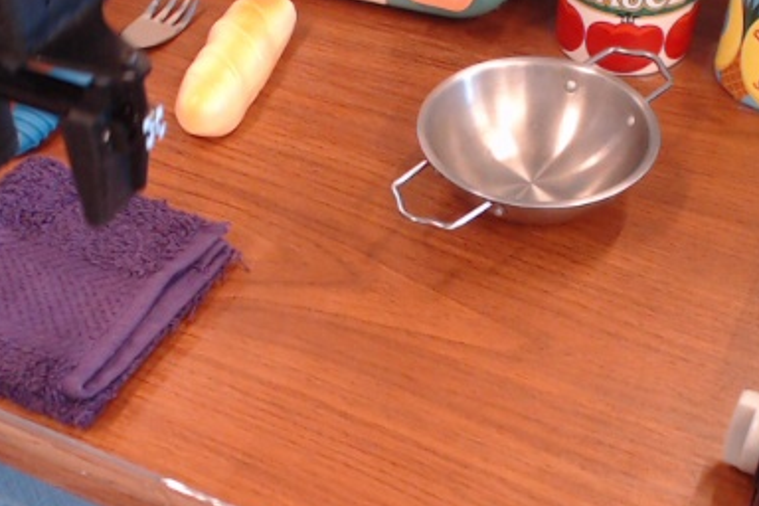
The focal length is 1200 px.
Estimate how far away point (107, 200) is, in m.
0.40
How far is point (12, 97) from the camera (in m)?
0.40
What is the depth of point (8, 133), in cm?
43.5
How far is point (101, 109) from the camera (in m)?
0.37
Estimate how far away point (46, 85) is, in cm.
38.7
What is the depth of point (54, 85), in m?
0.39
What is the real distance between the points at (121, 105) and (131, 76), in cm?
1.8
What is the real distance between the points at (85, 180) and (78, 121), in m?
0.03
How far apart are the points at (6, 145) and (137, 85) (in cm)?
9.1
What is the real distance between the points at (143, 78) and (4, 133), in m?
0.08
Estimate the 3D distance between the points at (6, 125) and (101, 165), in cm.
7.1
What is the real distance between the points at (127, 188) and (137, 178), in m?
0.006
